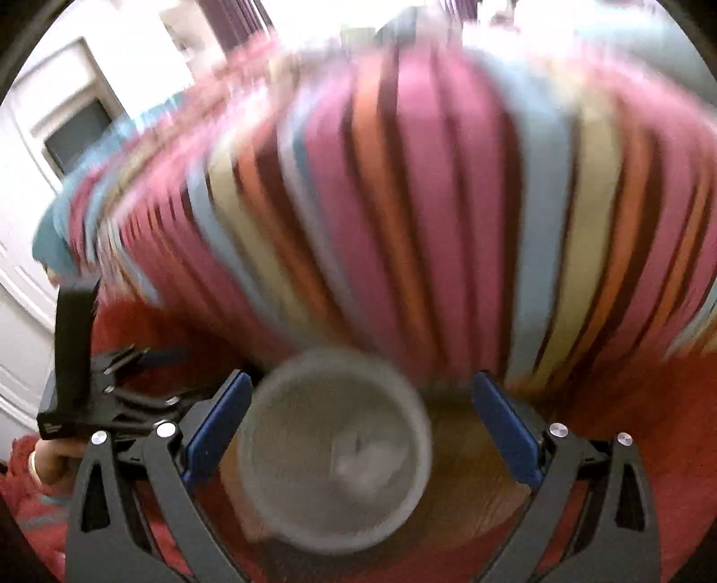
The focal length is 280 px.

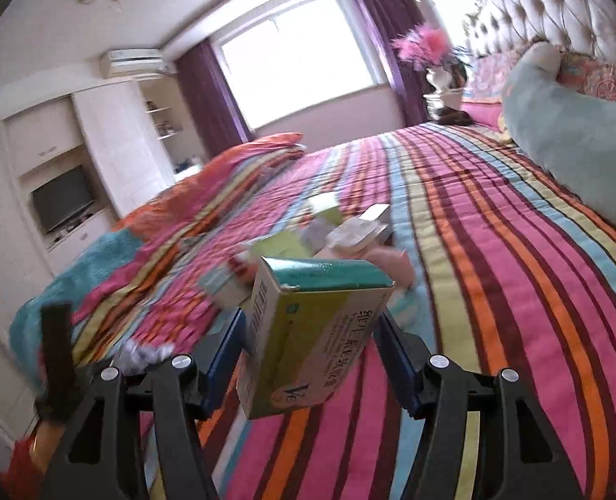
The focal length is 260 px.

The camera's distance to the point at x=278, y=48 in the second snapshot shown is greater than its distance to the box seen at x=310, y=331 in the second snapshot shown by 228.4cm.
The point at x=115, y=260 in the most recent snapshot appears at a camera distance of 56.2cm.
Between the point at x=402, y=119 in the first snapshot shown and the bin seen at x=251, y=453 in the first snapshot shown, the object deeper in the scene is the bin seen at x=251, y=453 in the first snapshot shown.
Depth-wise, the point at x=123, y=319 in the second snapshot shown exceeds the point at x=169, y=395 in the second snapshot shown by 43.4cm.
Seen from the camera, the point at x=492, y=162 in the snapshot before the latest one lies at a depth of 13.1cm.
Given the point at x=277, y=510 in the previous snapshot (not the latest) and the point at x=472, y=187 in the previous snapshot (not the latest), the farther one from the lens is the point at x=277, y=510 in the previous snapshot (not the latest).
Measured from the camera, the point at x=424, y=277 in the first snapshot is 21.7cm away.
